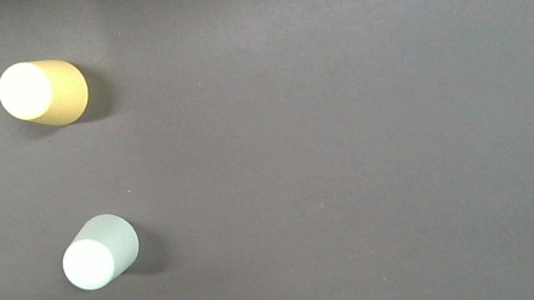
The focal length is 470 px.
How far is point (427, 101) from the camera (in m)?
0.54
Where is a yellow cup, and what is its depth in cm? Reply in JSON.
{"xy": [45, 92], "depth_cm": 47.4}
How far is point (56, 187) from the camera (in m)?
0.58
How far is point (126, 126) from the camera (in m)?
0.56
